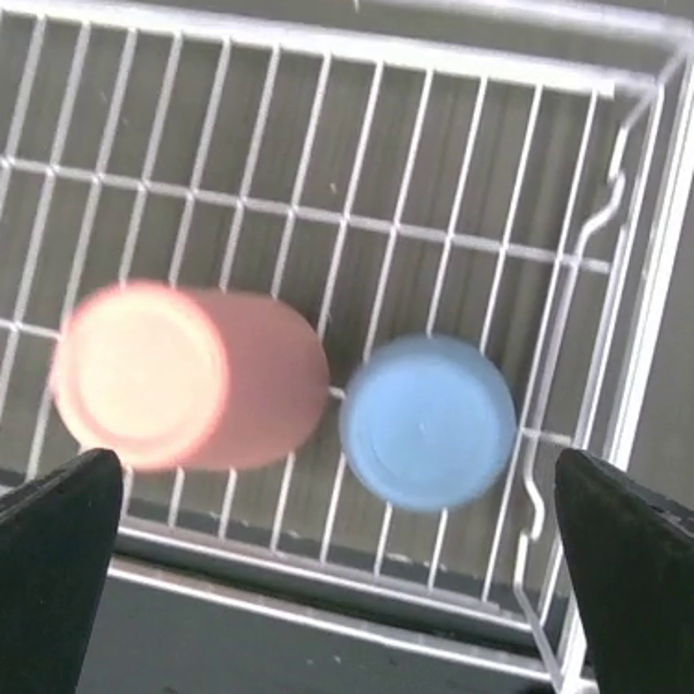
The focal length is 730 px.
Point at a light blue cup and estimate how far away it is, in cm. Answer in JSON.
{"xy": [426, 417], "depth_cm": 24.4}
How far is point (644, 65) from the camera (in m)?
0.388
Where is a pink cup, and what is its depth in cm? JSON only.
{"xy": [173, 378], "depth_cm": 23.0}
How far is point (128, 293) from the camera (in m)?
0.233
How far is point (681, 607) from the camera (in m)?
0.094
